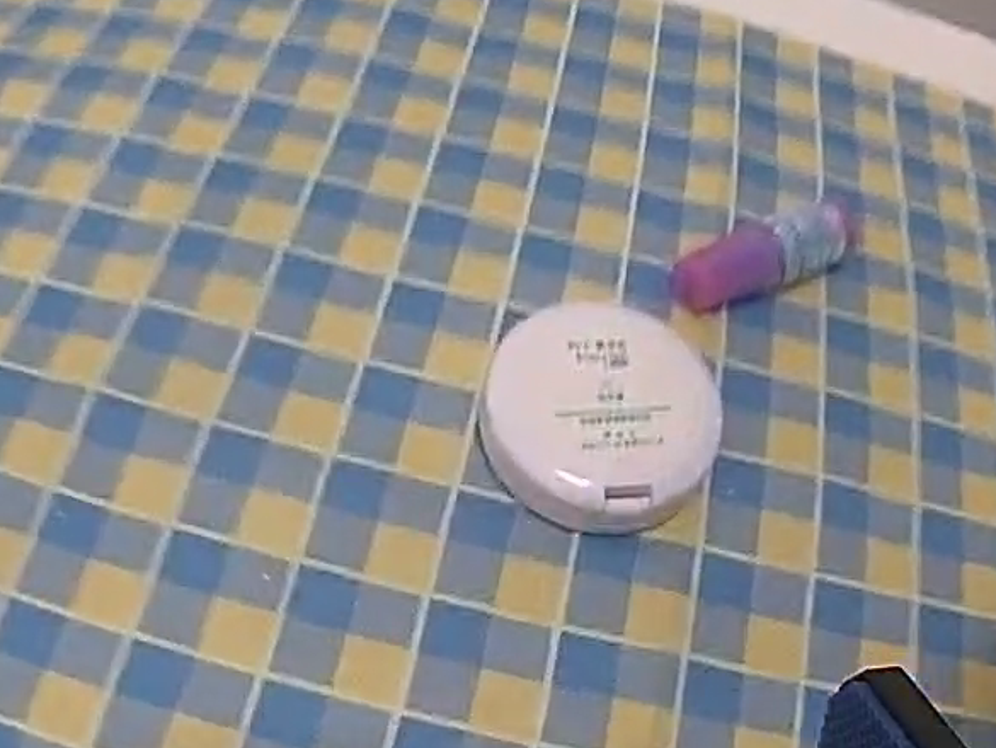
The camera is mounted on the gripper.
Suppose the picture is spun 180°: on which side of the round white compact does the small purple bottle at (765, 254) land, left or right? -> left
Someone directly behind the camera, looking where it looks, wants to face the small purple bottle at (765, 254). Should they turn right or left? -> right
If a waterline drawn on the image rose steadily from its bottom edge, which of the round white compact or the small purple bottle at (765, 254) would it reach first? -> the round white compact
